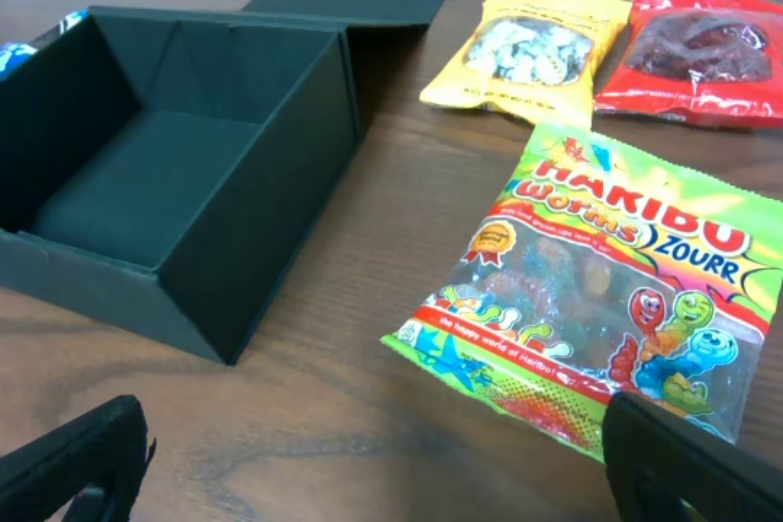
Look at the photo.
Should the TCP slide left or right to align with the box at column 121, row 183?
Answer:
left
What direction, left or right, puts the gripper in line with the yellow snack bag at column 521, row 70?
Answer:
right
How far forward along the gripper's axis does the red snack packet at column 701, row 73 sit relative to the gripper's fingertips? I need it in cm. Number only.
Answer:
23.5
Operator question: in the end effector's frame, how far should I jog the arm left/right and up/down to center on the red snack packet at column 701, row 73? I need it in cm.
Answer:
20.3 right, then 5.6 up
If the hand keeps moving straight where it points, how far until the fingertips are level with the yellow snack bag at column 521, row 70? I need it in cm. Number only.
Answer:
26.4
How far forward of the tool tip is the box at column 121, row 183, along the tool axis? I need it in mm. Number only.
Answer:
252
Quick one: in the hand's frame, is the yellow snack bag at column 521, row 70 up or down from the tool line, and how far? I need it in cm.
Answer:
5.6 up
